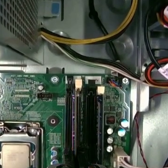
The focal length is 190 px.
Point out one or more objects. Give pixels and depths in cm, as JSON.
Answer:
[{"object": "processor", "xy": [16, 158], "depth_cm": 18.2}, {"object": "power supply", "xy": [8, 10], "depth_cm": 7.6}, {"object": "motherboard", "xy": [18, 99], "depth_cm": 18.6}]

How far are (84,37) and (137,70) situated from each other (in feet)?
0.221

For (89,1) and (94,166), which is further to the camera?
(89,1)

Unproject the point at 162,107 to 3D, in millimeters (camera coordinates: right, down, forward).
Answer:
(87, 26, 217)

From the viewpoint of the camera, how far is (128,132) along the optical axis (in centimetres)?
19.4

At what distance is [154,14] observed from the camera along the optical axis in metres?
0.169

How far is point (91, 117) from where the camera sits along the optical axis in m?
0.182

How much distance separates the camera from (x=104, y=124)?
0.188 metres

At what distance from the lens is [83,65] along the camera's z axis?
0.197 metres

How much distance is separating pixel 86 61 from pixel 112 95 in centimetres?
4.4

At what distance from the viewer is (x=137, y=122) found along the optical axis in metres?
0.208

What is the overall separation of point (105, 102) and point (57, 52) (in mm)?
73

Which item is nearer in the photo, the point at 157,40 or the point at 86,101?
the point at 86,101

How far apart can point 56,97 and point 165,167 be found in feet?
0.371

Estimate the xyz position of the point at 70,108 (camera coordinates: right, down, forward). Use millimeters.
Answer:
(-14, 25, 187)

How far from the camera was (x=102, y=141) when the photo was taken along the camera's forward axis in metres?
0.184

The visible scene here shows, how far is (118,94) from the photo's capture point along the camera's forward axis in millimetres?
196

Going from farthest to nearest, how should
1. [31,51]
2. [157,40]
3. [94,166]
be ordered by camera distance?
[157,40] → [31,51] → [94,166]
